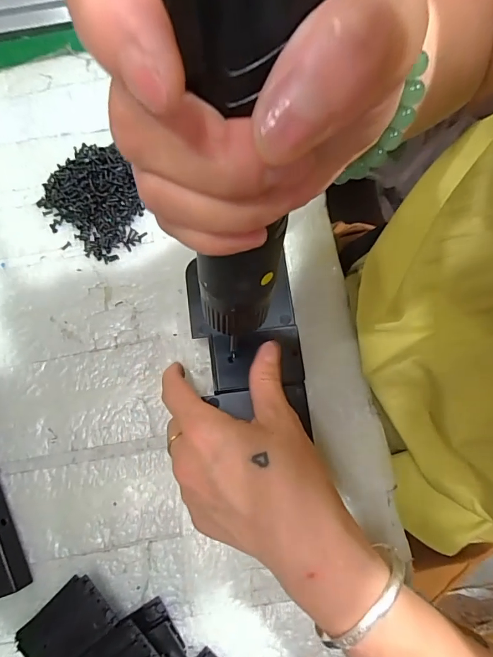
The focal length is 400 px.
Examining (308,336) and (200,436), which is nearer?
(200,436)

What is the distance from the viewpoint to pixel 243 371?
0.839 ft

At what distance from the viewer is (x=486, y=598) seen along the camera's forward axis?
2.716 feet

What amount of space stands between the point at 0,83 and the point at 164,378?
297 millimetres

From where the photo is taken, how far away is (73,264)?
1.030 ft

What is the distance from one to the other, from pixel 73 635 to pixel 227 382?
18.6 cm

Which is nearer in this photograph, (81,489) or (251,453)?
(251,453)

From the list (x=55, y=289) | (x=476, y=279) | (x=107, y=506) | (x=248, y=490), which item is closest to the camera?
(x=248, y=490)

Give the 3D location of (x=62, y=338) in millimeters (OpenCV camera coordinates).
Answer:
(-137, 11, 294)

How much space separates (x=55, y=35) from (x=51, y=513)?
40.0cm

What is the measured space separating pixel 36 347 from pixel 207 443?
0.169 m

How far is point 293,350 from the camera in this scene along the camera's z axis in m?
0.264

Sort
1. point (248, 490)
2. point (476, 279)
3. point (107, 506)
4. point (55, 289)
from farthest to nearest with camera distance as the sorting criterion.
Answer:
point (55, 289) > point (107, 506) > point (476, 279) > point (248, 490)

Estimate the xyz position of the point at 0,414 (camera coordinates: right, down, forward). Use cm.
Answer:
(-17.8, 6.5, 27.6)

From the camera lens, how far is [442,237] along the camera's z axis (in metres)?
0.245

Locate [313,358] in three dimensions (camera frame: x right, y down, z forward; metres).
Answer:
(0.047, 0.026, 0.291)

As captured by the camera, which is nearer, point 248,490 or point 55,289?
point 248,490

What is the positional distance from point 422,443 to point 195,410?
0.537 feet

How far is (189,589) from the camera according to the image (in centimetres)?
24.4

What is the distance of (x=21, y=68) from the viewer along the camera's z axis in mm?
361

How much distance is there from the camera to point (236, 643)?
0.234 m

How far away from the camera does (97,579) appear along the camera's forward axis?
0.243m
